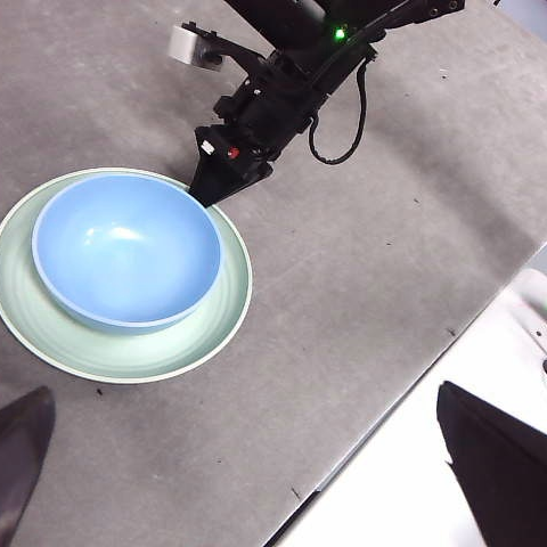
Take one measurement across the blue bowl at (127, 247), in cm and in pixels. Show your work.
Physical size ≈ 14.1 cm
Edge pixels: (55, 299), (199, 203)
Size in pixels = √((199 - 55)² + (299 - 203)²) = 173 px
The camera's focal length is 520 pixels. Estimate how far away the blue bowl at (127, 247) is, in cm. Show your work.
Depth = focal length × physical size / size in pixels = 520 × 14.1 / 173 = 42.4 cm
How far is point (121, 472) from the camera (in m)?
0.351
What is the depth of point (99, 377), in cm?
36.7
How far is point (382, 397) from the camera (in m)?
0.432
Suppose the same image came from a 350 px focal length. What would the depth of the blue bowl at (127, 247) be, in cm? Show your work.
Depth = focal length × physical size / size in pixels = 350 × 14.1 / 173 = 28.5 cm
